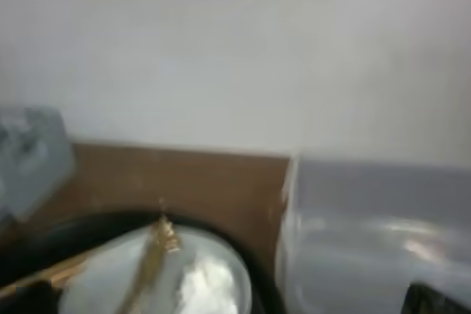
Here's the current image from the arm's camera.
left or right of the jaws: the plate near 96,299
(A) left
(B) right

A

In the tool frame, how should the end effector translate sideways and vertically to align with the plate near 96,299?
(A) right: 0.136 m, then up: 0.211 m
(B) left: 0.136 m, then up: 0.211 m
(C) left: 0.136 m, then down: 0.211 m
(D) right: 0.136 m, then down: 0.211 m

C

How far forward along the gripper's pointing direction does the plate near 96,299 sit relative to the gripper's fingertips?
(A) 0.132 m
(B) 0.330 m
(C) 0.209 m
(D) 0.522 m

C

